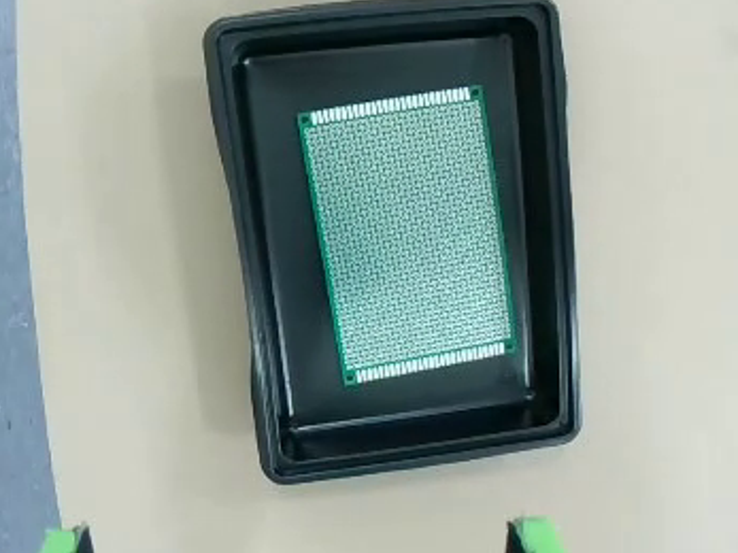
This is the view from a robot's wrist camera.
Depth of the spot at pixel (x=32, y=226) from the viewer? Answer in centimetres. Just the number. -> 30.9
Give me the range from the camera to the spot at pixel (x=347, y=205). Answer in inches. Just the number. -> 12.7
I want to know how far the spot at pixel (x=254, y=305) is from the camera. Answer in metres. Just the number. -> 0.297
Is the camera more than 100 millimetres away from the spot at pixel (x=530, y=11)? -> yep
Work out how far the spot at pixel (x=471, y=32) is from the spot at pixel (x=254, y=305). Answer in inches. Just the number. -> 5.6
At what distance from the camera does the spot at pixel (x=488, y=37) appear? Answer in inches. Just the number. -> 12.4
